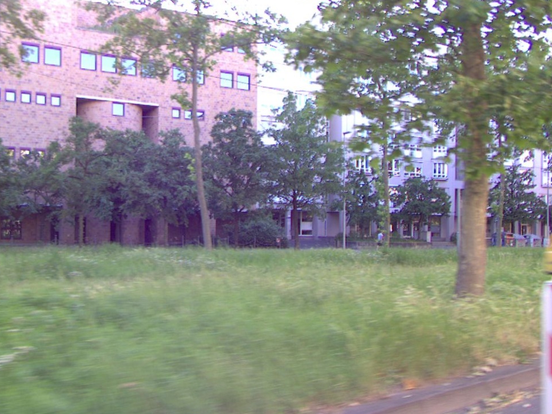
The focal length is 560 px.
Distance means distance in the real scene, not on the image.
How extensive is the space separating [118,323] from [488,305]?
180 inches

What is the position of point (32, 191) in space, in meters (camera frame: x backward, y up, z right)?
(-43.09, 1.29, -19.59)

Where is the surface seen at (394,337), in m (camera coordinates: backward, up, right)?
(-5.55, -1.19, 1.09)

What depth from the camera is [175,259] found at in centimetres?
1724

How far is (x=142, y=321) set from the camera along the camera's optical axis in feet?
17.7

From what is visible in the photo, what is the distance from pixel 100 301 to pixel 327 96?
3.97 meters

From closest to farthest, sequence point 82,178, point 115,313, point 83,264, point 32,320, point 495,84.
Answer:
point 32,320 < point 115,313 < point 495,84 < point 83,264 < point 82,178

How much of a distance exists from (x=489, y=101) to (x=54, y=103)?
42609 mm

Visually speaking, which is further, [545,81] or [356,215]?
[356,215]

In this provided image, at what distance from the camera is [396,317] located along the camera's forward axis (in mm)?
6077

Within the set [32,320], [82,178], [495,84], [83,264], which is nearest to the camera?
[32,320]

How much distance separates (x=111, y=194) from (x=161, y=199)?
245 inches

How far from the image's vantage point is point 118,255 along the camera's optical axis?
55.2 ft

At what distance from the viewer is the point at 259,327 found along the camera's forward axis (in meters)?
5.28

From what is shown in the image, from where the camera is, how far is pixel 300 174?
39394 mm

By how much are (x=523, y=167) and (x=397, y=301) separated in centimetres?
6529

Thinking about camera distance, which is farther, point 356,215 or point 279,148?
point 356,215

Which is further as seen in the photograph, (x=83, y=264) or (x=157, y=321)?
(x=83, y=264)

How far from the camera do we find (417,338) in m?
5.84

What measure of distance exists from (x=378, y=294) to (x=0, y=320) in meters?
5.07

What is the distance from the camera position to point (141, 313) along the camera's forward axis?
609 centimetres

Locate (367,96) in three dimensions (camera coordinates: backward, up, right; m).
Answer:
(-7.81, 1.39, 1.16)

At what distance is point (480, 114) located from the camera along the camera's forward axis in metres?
7.66
